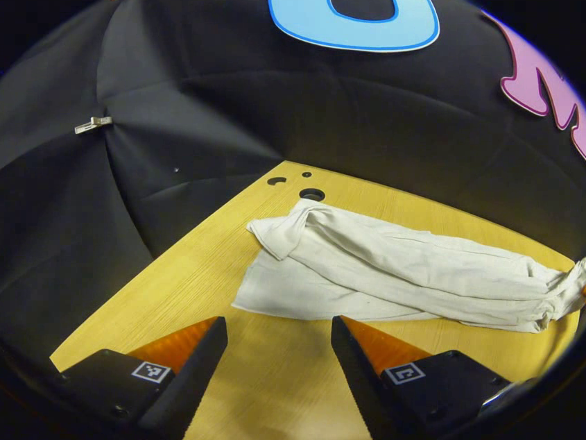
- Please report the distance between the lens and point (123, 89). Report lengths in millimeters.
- about 348mm
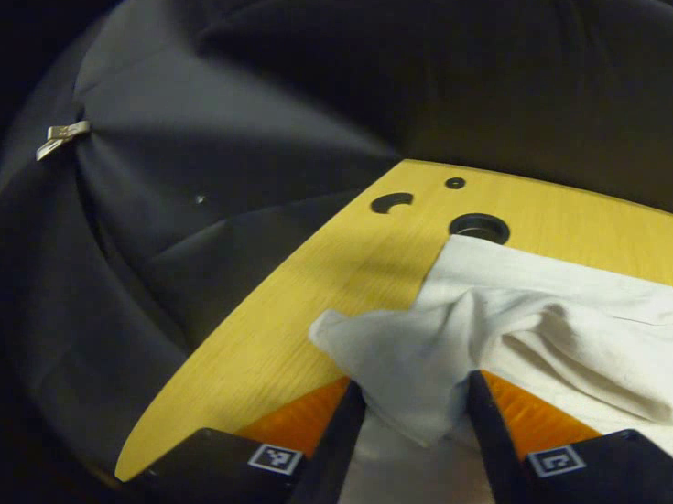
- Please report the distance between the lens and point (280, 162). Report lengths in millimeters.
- about 377mm
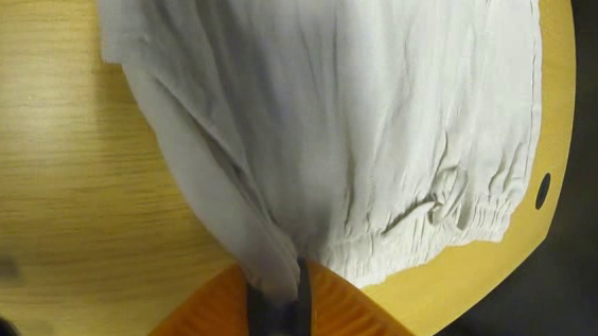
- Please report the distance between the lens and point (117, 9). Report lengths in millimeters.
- about 87mm
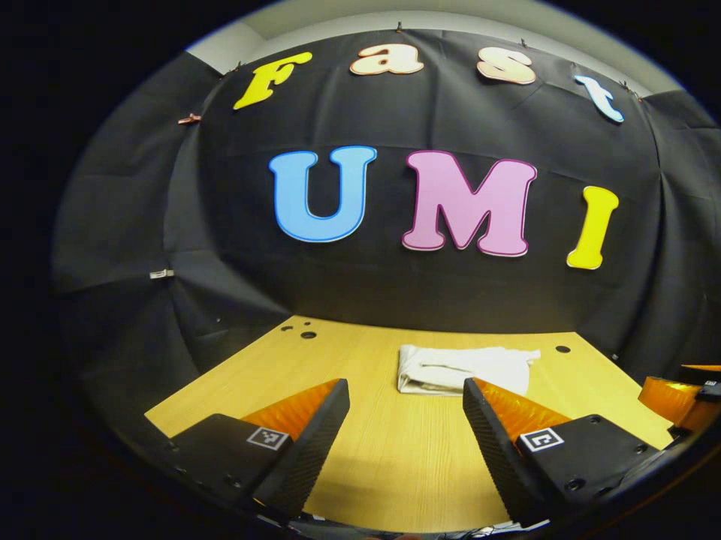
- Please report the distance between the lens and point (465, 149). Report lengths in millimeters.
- about 507mm
